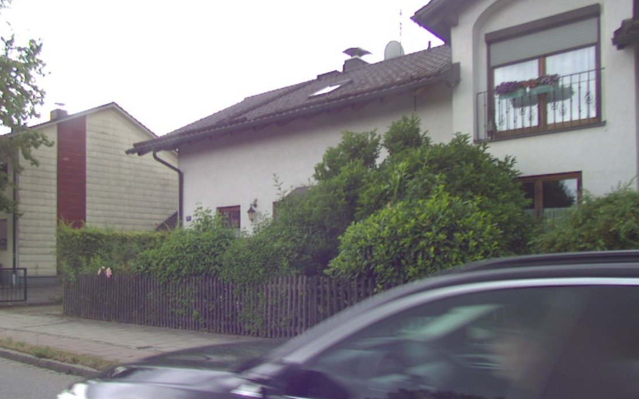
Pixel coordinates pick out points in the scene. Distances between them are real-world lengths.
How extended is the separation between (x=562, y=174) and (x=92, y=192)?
835 inches

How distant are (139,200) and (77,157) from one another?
4003 millimetres

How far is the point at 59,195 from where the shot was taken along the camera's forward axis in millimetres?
24629

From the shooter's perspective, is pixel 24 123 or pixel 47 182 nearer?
pixel 24 123

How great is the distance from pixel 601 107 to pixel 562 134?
2.62ft

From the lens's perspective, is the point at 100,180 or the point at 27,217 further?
the point at 100,180

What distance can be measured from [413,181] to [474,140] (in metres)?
3.43

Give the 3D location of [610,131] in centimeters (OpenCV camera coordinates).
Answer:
(479, -106, 1058)

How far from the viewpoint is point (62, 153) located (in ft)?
81.9

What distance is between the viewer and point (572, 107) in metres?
11.5

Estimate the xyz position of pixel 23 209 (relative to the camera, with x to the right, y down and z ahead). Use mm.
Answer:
(-12640, 371, 23200)

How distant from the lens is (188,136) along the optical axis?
15.7 metres

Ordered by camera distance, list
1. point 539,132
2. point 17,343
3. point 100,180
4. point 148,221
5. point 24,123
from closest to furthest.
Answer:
1. point 17,343
2. point 539,132
3. point 24,123
4. point 100,180
5. point 148,221

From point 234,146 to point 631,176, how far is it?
371 inches

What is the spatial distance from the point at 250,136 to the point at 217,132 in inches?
44.3

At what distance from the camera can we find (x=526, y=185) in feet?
34.5

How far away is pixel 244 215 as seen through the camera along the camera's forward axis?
15.6m

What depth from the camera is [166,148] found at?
17057 mm

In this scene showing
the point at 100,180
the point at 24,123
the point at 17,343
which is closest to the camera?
the point at 17,343

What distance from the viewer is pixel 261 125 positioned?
47.7 ft

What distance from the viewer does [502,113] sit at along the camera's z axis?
12.2 metres

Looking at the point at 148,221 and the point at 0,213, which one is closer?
the point at 0,213

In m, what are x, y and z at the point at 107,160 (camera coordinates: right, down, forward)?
(-10.26, -1.88, 26.97)
